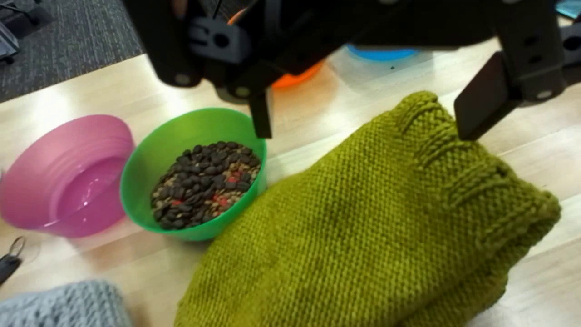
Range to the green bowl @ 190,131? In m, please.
0.366
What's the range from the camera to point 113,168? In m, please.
0.402
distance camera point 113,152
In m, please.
0.403
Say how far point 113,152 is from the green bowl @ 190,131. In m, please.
0.113
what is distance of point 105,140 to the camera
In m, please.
0.400
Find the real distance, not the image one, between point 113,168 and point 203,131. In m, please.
0.129
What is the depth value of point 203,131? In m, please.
0.367
